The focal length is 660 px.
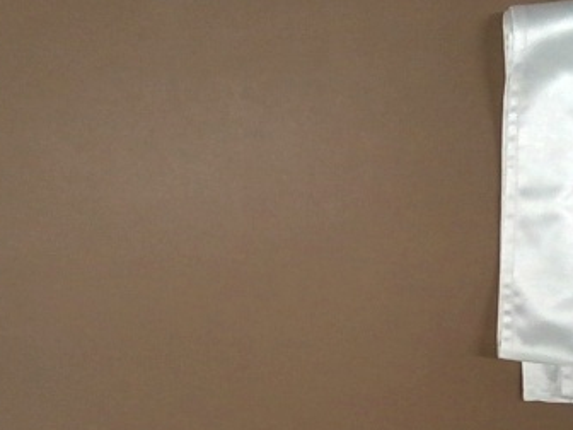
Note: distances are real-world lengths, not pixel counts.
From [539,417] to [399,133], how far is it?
29.6 cm

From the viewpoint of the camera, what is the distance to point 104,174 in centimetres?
67.4

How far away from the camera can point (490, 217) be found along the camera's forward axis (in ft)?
1.956

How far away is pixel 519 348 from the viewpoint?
576 mm

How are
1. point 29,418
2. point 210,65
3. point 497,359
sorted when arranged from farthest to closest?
point 29,418, point 210,65, point 497,359

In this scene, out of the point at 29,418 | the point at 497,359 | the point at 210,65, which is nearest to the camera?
the point at 497,359

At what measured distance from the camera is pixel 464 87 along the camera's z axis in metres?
0.599

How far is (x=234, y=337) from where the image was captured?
0.651m

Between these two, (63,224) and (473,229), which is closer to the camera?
(473,229)

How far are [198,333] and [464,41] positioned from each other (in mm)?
372

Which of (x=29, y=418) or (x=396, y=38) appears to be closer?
(x=396, y=38)

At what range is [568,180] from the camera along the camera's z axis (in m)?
0.577

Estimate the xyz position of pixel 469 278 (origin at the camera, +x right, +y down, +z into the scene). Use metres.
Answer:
(0.170, 0.059, 0.601)

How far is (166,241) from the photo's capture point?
66.2 centimetres

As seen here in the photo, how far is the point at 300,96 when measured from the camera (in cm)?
63.1

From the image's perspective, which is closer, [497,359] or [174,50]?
[497,359]

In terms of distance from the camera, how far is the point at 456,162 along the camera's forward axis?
0.602 metres

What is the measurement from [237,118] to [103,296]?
225 mm

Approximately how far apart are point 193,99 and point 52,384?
330mm

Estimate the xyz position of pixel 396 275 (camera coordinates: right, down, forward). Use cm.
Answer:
(10.4, 5.7, 61.5)

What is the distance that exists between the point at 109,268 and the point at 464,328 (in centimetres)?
35.5

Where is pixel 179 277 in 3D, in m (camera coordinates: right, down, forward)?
(-0.105, 0.063, 0.661)

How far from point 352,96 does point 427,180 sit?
103 mm
